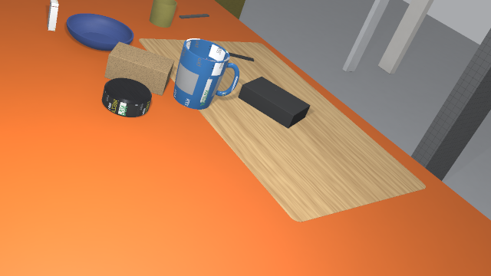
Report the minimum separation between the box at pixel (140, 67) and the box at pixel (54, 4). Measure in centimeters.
15.6 centimeters
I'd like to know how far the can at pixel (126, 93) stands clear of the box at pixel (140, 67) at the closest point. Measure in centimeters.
3.2 centimeters
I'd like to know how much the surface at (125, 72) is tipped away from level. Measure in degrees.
90 deg
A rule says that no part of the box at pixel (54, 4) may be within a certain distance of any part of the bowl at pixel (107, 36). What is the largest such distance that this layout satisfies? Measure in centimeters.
2.1 centimeters
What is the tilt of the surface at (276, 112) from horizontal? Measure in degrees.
90 deg
